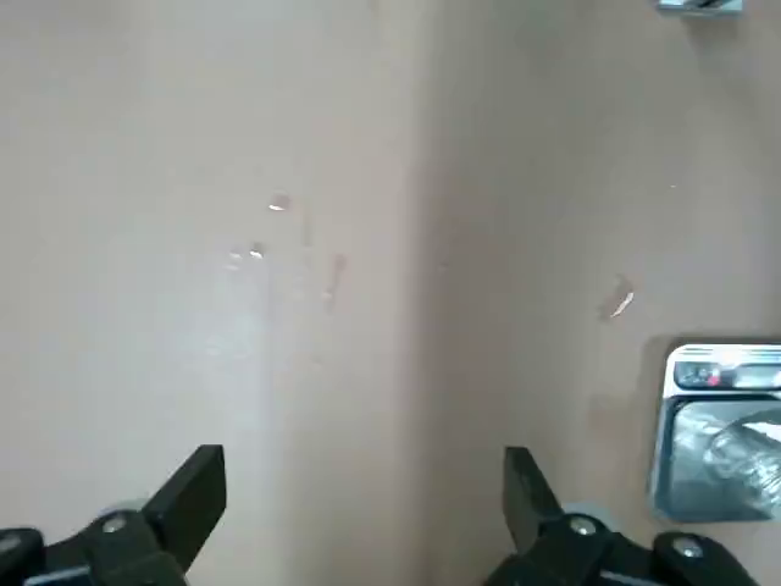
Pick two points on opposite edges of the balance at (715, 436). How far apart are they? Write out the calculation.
Physical span ≈ 20.8 cm
Edges: (715, 343), (715, 523)
Apparent span = 523 − 343 = 180 px
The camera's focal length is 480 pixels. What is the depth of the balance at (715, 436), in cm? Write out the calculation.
Depth = focal length × physical span ÷ apparent span = 480 × 20.8 ÷ 180 = 55.5 cm
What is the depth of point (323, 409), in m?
0.51
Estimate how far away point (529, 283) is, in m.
0.50
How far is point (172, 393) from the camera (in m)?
0.50
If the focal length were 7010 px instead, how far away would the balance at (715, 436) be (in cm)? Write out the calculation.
Depth = focal length × physical span ÷ apparent span = 7010 × 20.8 ÷ 180 = 810.0 cm
